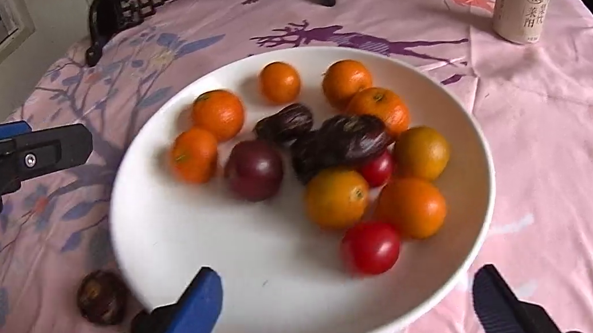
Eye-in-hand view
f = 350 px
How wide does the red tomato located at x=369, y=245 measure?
3.1 centimeters
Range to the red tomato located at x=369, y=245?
17.8 centimeters
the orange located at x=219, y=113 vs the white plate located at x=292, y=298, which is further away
the orange
